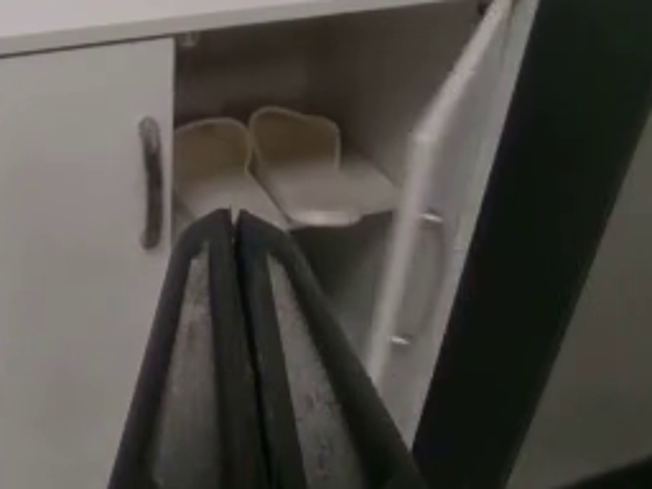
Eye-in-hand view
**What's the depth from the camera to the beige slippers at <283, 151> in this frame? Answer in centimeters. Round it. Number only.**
66

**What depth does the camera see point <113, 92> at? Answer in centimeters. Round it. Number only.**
41

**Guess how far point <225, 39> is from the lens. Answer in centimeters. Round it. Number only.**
70

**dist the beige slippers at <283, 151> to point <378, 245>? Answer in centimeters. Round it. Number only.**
11

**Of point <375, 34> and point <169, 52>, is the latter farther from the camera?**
no

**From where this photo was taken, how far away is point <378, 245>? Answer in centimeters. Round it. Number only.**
68

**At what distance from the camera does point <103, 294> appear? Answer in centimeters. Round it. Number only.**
47

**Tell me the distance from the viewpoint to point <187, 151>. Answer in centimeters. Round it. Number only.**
62

